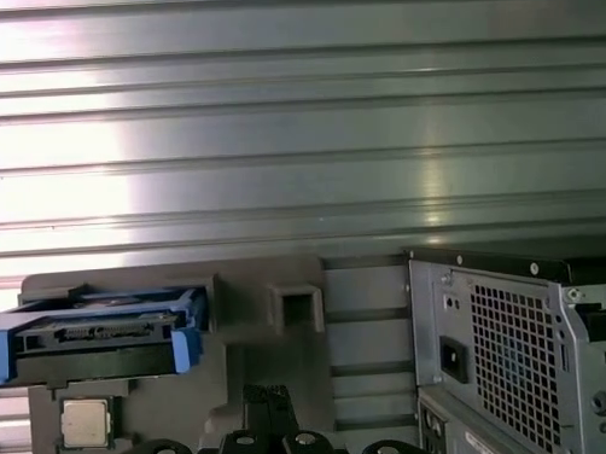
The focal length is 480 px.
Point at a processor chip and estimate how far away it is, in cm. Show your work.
Pixel: (83, 419)
Endpoints: (62, 424), (110, 422)
Span in pixels = √((110 − 62)² + (424 − 422)²) = 48 px
True span ≈ 3.3 cm
Depth = focal length × true span ÷ span in pixels = 480 × 3.3 ÷ 48 = 33.0 cm
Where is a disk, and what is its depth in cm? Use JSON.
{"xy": [82, 338], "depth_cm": 19.8}
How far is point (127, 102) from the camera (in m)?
0.353
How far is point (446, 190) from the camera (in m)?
0.358
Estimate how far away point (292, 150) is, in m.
0.355
